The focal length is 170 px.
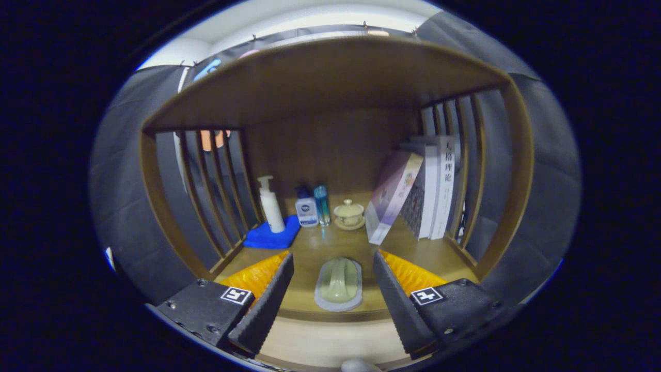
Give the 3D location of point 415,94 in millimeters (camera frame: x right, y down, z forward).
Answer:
(171, -226, 265)

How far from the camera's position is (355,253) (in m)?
0.34

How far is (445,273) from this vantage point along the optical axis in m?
0.22

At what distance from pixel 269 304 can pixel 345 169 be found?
43.4 cm

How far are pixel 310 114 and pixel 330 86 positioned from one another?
0.687 ft

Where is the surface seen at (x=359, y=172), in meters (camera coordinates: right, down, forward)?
(0.068, -0.051, 0.472)

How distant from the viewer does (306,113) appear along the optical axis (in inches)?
15.98

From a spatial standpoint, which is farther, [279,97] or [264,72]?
[279,97]

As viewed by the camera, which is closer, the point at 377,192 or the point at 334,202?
the point at 377,192

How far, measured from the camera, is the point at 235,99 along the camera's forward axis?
7.87 inches

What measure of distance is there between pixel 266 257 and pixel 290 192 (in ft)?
0.78

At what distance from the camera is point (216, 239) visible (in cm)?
29.8

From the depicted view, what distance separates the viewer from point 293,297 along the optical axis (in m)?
0.22

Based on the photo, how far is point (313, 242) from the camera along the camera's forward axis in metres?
0.41

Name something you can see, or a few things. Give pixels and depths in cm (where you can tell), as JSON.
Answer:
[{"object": "blue cloth", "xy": [272, 235], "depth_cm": 41.9}, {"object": "wooden countertop", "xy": [309, 248], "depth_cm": 38.4}, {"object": "saucer", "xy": [352, 228], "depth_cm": 43.9}, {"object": "small grey rounded knob", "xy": [356, 366]}, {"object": "white pump bottle", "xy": [270, 203], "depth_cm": 43.1}]

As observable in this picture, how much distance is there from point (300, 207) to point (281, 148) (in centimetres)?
20.8

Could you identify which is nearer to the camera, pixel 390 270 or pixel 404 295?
pixel 404 295

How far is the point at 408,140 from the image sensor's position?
1.408ft
